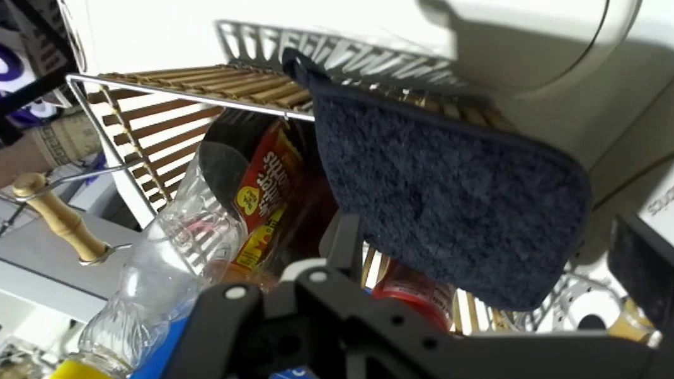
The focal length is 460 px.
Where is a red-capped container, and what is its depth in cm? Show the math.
Pixel: (418, 293)
Endpoints: (383, 276), (451, 310)
Size in pixels = sqrt((451 - 383)^2 + (310 - 276)^2) = 76 px
Actual size ≈ 6.2 cm
Distance from the camera = focal length * actual size / size in pixels = 460 * 6.2 / 76 = 37.5 cm
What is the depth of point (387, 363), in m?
0.086
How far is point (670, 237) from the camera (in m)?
0.295
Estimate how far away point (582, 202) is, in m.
0.217
